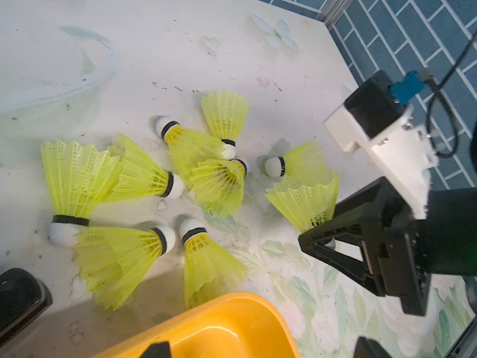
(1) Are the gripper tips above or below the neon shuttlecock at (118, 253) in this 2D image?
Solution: below
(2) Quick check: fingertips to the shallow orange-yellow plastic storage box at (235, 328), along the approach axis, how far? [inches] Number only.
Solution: 5.1
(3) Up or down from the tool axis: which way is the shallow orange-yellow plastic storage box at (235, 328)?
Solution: down
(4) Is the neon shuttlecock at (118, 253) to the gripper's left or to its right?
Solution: left
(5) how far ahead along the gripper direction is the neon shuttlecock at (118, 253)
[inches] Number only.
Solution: 4.2
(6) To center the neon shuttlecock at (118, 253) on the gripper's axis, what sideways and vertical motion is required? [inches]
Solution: left: 4.2, then down: 2.1
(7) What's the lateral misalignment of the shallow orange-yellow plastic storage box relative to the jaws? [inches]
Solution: left: 1.0
